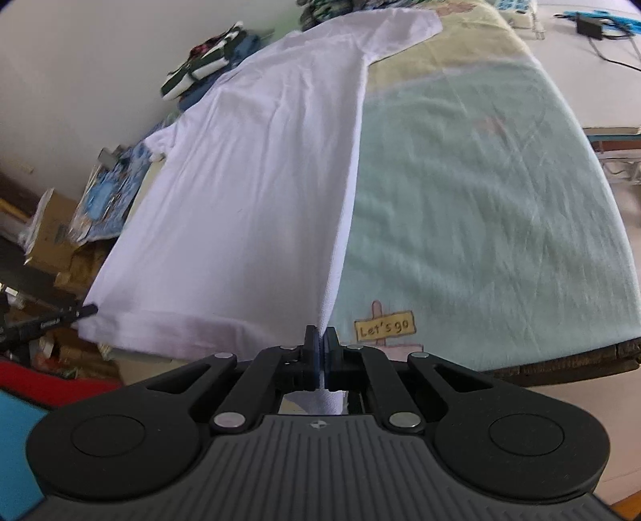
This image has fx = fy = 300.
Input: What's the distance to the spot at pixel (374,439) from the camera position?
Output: 2.0 inches.
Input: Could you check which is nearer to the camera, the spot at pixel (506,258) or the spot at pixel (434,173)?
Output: The spot at pixel (506,258).
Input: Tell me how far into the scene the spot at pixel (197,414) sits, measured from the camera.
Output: 2.4 inches.
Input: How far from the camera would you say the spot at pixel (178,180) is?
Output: 17.6 inches.
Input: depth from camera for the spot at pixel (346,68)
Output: 13.4 inches.
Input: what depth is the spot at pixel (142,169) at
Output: 29.1 inches.
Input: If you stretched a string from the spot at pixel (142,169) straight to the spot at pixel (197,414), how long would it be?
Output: 35.5 inches.
